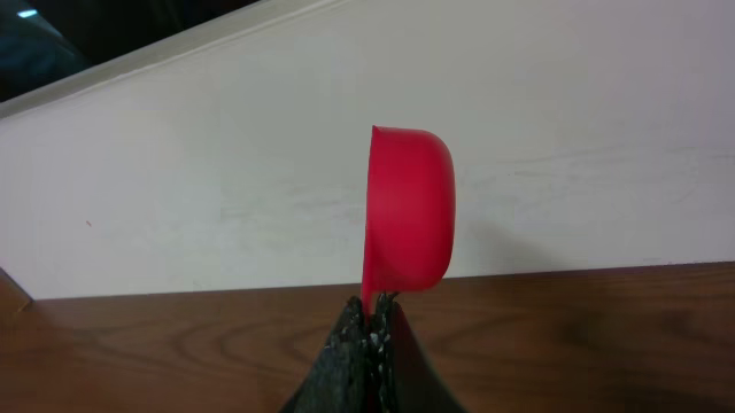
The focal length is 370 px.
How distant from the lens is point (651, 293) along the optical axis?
0.387 metres

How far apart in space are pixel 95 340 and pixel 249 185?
423 mm

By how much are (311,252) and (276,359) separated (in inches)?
5.75

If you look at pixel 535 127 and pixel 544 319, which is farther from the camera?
pixel 544 319

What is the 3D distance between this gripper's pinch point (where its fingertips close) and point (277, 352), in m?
0.430

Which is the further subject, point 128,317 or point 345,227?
point 128,317

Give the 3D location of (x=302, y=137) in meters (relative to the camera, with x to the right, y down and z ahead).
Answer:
(-0.071, -0.079, 0.435)

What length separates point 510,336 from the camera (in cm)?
39.6

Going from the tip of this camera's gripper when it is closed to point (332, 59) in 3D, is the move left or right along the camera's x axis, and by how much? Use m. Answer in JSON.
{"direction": "left", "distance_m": 0.032}

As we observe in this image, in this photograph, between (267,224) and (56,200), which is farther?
(56,200)

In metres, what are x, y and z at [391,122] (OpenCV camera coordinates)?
(0.029, -0.089, 0.401)

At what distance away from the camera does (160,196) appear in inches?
21.39

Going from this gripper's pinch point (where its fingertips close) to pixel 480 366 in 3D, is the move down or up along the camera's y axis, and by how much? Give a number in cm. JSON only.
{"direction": "down", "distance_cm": 13.0}

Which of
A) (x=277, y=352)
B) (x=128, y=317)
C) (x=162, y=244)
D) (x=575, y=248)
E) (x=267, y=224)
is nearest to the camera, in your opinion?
(x=575, y=248)

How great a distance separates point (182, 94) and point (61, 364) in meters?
0.503

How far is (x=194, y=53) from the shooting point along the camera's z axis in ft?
1.347

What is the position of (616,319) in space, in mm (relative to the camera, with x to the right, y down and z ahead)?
(256, 117, 374)

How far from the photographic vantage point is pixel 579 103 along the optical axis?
1.142 feet

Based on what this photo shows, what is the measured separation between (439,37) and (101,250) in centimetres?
66.0

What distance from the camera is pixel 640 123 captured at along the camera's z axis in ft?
1.132

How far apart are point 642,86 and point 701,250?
0.661 ft

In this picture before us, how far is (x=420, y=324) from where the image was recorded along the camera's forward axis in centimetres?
44.7

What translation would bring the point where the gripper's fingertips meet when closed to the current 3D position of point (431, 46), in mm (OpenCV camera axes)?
(64, -185, 257)

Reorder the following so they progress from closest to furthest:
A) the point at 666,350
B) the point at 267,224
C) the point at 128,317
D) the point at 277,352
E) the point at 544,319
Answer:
the point at 666,350, the point at 544,319, the point at 277,352, the point at 267,224, the point at 128,317

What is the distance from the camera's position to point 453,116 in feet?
1.253

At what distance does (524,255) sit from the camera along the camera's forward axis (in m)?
0.450

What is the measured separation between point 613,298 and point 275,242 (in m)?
0.423
